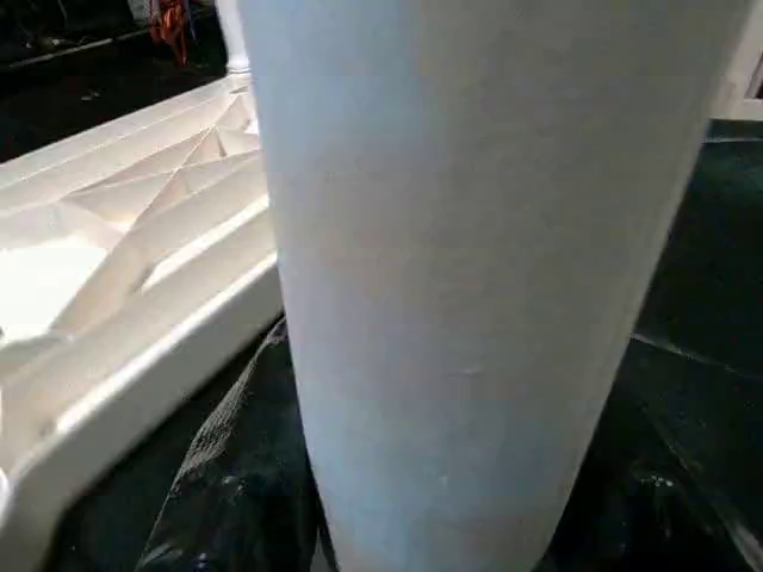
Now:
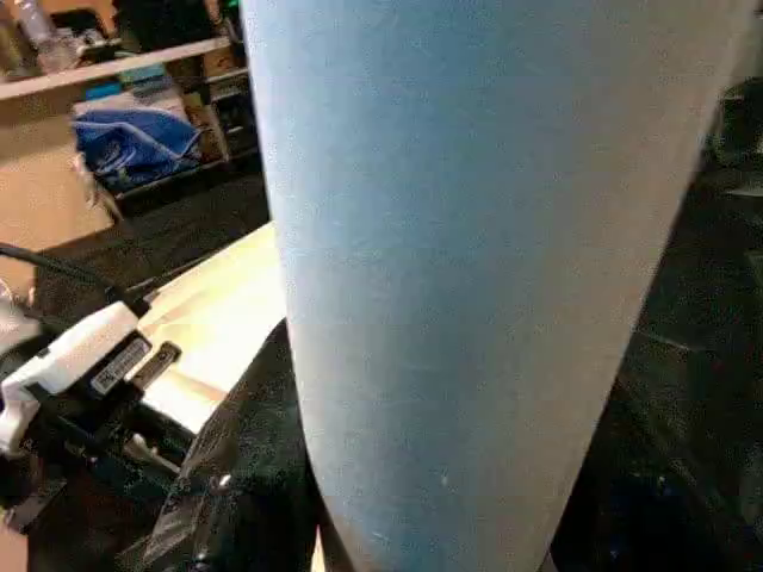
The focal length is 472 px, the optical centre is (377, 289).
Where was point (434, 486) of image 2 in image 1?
moved
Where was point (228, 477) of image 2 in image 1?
on the gripper
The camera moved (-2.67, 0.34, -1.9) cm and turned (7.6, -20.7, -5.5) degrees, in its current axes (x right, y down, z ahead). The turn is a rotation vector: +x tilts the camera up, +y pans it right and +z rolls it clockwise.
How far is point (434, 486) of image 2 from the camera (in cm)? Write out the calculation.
Match in image 1: it moved, so can't triangulate
Depth by eye ≈ 6.2 cm
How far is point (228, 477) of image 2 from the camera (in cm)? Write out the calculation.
Match in image 1: it moves with the camera, so can't triangulate
Depth by eye ≈ 6.3 cm
